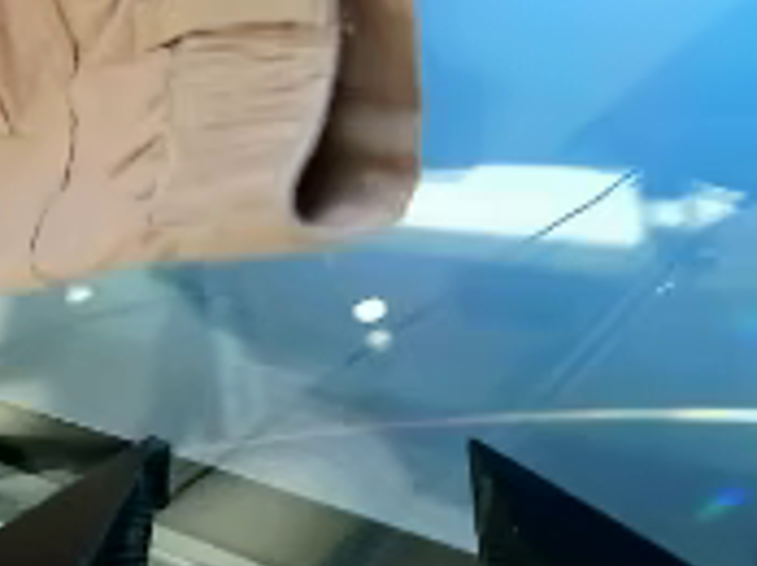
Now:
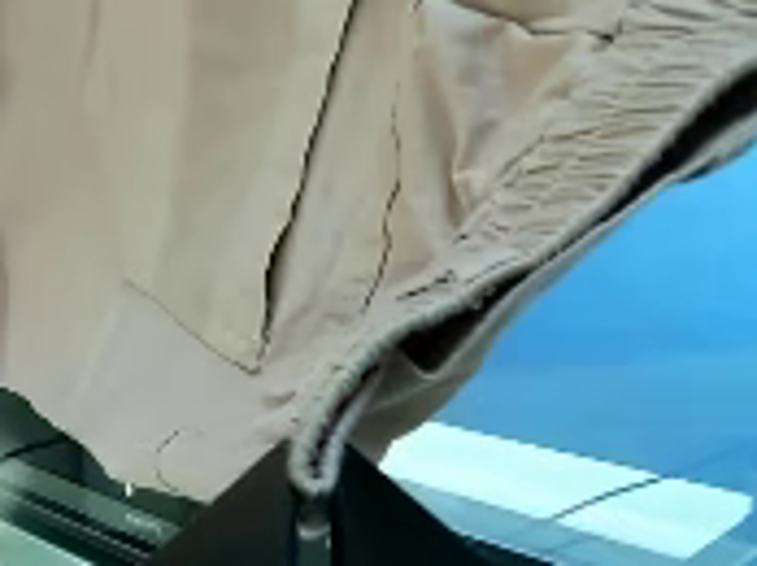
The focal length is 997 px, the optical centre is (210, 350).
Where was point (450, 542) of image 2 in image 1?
on the gripper
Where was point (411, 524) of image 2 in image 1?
on the gripper
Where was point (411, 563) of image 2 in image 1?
on the gripper
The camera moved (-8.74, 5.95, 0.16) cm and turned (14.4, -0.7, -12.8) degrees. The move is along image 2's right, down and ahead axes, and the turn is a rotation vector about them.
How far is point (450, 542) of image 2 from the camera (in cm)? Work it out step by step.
In image 1: it moves with the camera, so can't triangulate
Estimated depth ≈ 12.2 cm
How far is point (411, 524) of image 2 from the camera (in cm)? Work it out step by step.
In image 1: it moves with the camera, so can't triangulate
Estimated depth ≈ 12.7 cm
